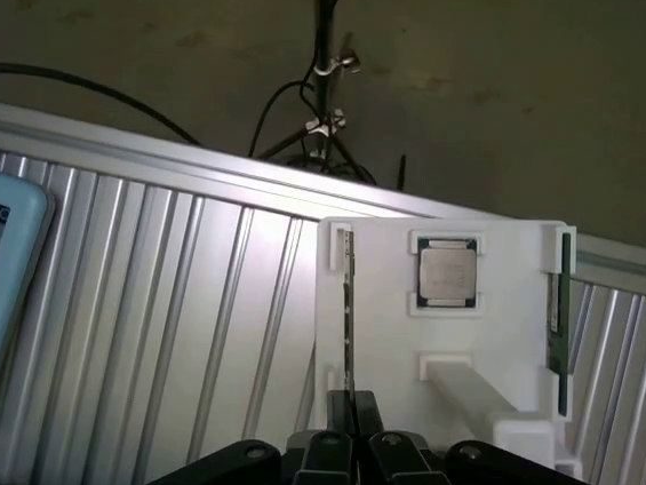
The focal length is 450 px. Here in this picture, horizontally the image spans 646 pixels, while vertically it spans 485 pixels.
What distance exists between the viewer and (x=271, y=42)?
3.949ft

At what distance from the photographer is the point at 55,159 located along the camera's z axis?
352 millimetres

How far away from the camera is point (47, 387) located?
1.158 ft

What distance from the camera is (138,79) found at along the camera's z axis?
118.7 cm

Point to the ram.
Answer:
(348, 300)

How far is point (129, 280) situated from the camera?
35.8cm

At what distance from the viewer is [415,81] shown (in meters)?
1.214

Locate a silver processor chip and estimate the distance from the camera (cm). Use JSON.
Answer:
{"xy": [447, 272], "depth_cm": 34.0}

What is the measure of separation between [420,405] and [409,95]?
1.018 m

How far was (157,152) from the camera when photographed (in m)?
0.355

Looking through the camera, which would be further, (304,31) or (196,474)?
(304,31)

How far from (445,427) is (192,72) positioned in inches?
44.31

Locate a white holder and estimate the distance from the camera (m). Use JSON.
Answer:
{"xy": [491, 324], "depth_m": 0.353}

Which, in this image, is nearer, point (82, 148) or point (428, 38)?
point (82, 148)

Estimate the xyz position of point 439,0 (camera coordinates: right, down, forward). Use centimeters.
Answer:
(32.0, -66.5, 122.2)

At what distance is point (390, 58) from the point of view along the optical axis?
47.77 inches

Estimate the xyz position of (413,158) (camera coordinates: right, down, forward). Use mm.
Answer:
(241, -225, 1203)

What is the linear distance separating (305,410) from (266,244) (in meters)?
0.136

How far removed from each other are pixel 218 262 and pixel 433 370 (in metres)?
0.183
